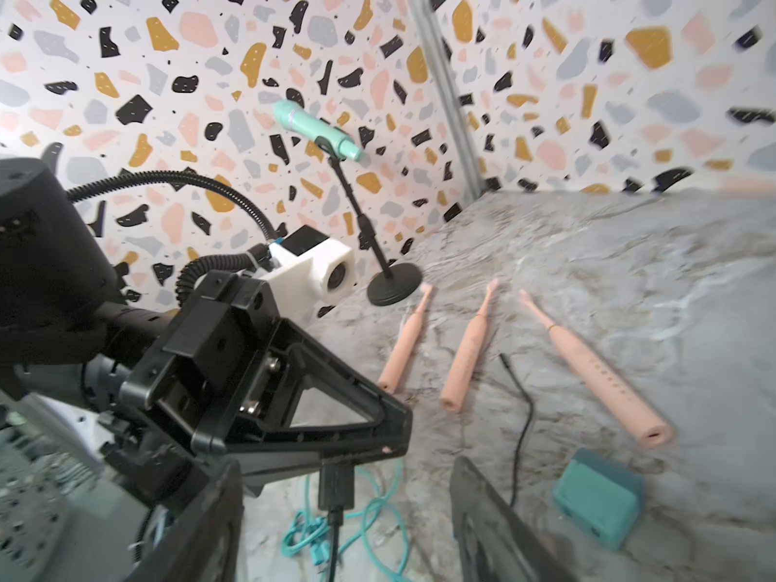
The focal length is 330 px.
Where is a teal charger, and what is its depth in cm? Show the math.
Location: (598, 492)
Edges: (580, 528), (619, 463)
Size in the image = √((619 - 580)² + (528 - 463)²) = 76 px
True size ≈ 5.1 cm
Depth = focal length · true size / size in the image = 330 · 5.1 / 76 = 22.1 cm
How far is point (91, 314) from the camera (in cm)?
15.8
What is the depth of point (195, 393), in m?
0.133
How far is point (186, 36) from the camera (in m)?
0.571
